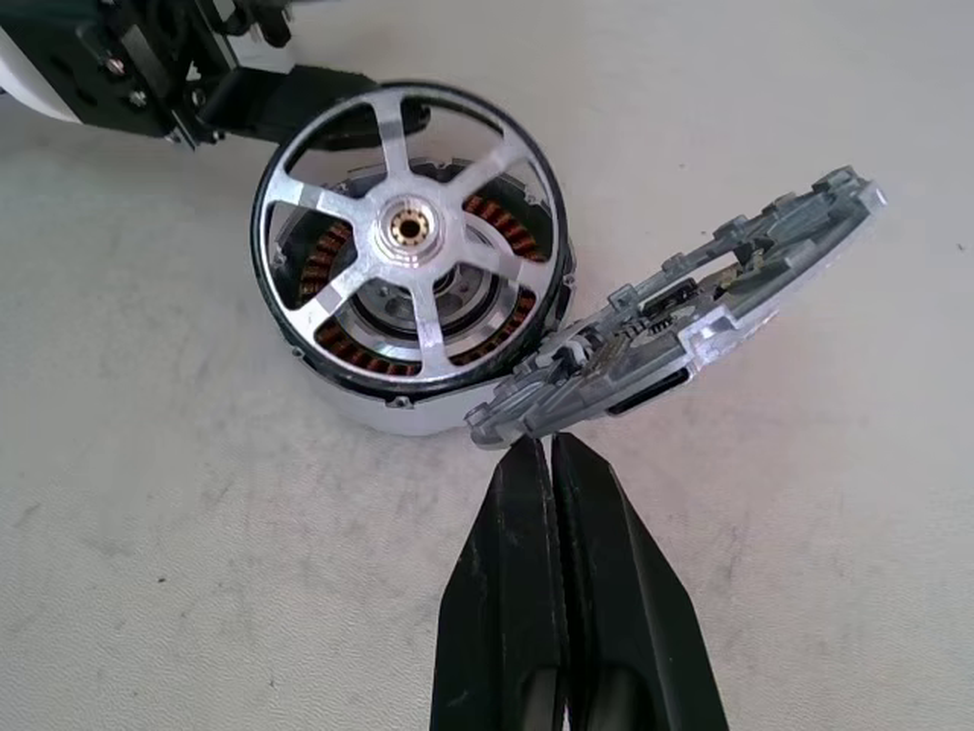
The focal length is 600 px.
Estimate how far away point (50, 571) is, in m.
0.169
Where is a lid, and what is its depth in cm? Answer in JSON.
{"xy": [553, 387], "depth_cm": 10.7}
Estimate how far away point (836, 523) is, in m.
0.179
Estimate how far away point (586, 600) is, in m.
0.067
